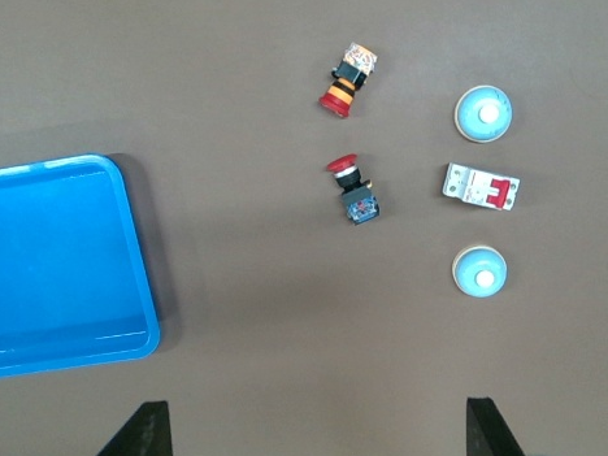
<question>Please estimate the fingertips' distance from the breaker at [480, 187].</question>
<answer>about 417 millimetres</answer>
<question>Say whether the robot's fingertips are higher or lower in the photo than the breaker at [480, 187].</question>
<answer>lower</answer>
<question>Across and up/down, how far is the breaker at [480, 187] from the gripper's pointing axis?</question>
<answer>right by 153 millimetres and up by 56 millimetres</answer>
